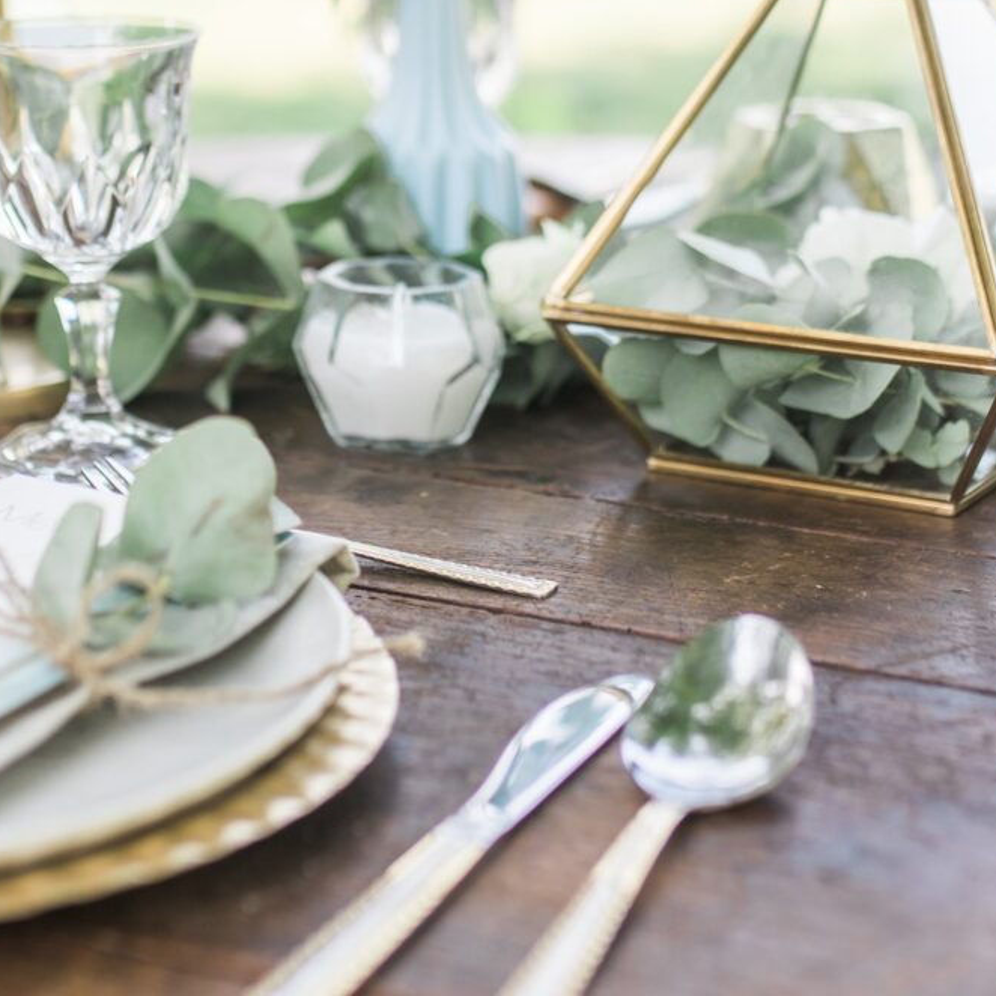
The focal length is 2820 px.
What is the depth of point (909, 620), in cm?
85.4
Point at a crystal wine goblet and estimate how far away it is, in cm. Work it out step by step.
Location: (80, 196)
Edges: (80, 24), (80, 477)
Size in the image = 477 - 24 = 453 px
True size ≈ 15.4 cm
Distance from the camera = focal length × true size / size in the image = 2820 × 15.4 / 453 = 95.9 cm
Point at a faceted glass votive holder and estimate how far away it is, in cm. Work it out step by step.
Location: (399, 352)
Edges: (304, 307), (488, 396)
Size in the image = √((488 - 304)² + (396 - 307)²) = 204 px
True size ≈ 7.2 cm
Distance from the camera = focal length × true size / size in the image = 2820 × 7.2 / 204 = 99.5 cm
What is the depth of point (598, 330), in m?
0.979
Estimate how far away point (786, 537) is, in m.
0.918
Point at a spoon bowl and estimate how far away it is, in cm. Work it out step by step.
Location: (724, 718)
Edges: (650, 796), (796, 638)
Size in the image = √((796 - 650)² + (796 - 638)²) = 215 px
True size ≈ 5.8 cm
Distance from the camera = focal length × true size / size in the image = 2820 × 5.8 / 215 = 76.1 cm
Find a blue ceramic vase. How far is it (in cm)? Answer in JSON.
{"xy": [444, 101], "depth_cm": 112.5}
